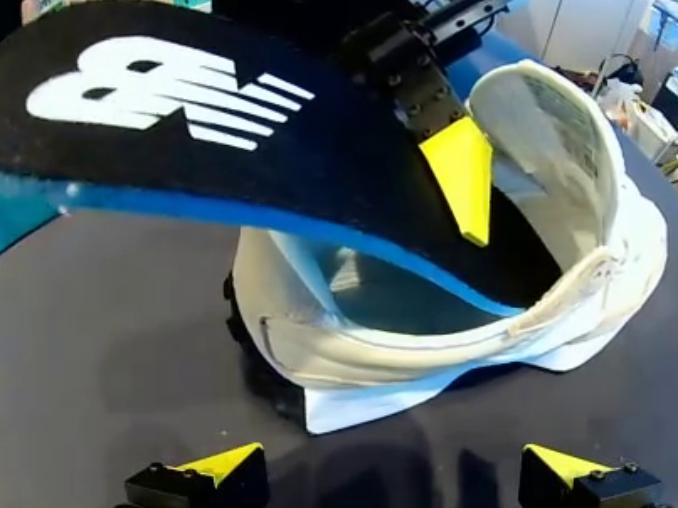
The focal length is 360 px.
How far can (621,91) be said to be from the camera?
5.120 feet

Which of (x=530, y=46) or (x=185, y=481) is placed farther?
(x=530, y=46)

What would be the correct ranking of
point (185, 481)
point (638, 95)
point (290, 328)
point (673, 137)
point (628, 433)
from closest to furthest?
1. point (185, 481)
2. point (290, 328)
3. point (628, 433)
4. point (673, 137)
5. point (638, 95)

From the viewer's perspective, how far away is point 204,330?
0.714 ft

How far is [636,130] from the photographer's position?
147.9 centimetres

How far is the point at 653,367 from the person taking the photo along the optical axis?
16.9cm

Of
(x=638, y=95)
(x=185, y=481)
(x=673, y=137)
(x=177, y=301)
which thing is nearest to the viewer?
(x=185, y=481)

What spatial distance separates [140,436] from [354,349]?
16.6 cm

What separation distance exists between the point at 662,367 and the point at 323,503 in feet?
0.82

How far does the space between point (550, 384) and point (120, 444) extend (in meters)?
0.28

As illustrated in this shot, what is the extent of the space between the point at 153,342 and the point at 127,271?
0.253 feet

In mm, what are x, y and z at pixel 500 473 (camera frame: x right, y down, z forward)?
(84, 116, 149)

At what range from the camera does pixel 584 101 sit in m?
0.09

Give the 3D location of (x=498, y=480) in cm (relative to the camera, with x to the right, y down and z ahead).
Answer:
(8.3, 11.9, 14.7)

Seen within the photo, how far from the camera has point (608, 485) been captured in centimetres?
4.6

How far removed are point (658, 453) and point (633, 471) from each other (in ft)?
0.59

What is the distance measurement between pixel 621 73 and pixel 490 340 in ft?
8.93

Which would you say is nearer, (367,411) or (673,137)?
(367,411)

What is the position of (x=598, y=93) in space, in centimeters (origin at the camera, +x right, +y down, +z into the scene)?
(155.6, -112.9, 166.2)

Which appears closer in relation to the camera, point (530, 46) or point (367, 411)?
point (367, 411)

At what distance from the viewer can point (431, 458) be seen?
16.0 centimetres

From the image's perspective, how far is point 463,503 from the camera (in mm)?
142

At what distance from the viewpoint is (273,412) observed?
7.19 inches
